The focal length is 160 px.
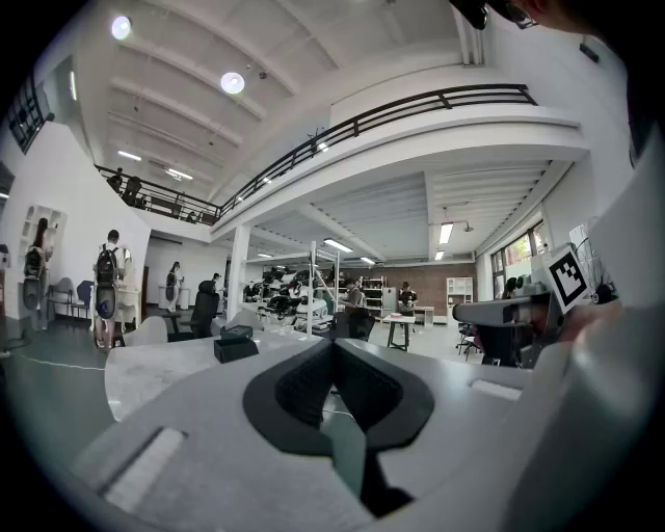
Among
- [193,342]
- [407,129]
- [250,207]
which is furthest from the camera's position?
[250,207]

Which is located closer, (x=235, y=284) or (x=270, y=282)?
(x=270, y=282)

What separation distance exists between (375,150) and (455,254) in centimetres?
571.9

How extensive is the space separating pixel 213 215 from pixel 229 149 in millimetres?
2774

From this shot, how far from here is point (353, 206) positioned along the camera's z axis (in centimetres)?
280.8

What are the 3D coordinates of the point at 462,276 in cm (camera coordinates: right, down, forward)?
(495.3, 54.4, 485.4)

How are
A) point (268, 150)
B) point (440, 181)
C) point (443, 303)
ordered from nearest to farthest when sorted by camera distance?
point (440, 181)
point (268, 150)
point (443, 303)

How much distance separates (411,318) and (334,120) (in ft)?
15.08

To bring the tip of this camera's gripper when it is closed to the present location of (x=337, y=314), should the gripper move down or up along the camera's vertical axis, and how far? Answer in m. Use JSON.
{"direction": "down", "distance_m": 0.562}

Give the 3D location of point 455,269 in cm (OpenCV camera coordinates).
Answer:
(471.4, 27.3, 501.0)

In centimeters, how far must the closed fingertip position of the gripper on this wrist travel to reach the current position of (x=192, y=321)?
189.8

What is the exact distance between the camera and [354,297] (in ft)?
9.57

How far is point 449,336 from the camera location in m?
3.90

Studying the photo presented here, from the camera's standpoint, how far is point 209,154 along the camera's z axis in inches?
182.88

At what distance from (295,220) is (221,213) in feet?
11.02

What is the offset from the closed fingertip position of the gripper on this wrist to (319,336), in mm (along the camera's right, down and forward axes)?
(-198, 1210, 2425)

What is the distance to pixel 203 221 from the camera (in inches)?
171.60

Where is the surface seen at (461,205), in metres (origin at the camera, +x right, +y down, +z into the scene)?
(2.368, -1.035, 2.256)

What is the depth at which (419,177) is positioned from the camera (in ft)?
6.15

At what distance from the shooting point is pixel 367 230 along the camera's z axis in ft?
12.73

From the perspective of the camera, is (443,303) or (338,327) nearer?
(338,327)

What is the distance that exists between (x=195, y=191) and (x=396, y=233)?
28.444 ft

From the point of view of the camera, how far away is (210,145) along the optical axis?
14.006 ft

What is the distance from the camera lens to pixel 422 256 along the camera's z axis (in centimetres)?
598.8

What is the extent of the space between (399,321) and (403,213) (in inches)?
91.65

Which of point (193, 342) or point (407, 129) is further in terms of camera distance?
point (407, 129)

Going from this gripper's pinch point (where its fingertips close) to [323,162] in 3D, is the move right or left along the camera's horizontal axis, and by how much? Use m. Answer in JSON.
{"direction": "left", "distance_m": 0.095}
